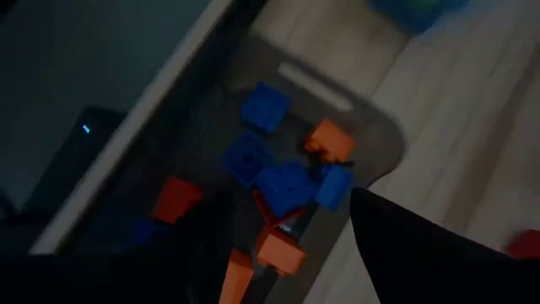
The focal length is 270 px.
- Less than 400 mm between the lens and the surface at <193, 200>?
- yes
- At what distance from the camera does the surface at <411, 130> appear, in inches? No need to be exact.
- 10 in
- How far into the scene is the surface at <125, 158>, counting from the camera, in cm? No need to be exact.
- 22 cm
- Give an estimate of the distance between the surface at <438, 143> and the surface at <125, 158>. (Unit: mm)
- 279 mm
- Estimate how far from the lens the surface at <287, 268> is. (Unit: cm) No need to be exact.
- 20 cm
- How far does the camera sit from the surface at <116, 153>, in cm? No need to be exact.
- 22 cm
